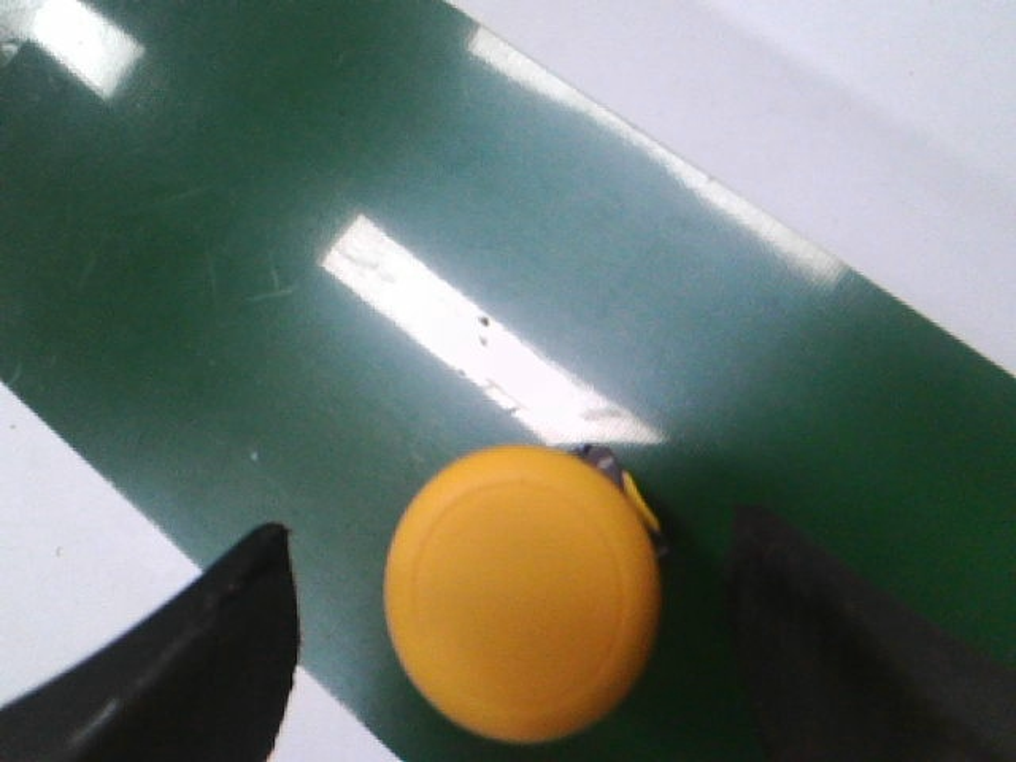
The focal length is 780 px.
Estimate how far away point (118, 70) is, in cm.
21.3
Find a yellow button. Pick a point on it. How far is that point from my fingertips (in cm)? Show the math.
Where the fingertips would meet: pixel (523, 577), depth: about 11.7 cm
Yellow button: pixel (524, 572), depth: about 10.6 cm
Forward = object depth - fingertip depth = 10.6 - 11.7 = -1.1 cm
Right of the fingertips: about 0.0 cm
Down from the fingertips: about -0.4 cm
Straight-line distance = sqrt(forward^2 + right^2 + down^2) = sqrt((-1.1)^2 + 0.0^2 + (-0.4)^2) = 1.2 cm
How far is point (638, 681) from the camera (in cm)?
17.0
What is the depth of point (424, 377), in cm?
18.7
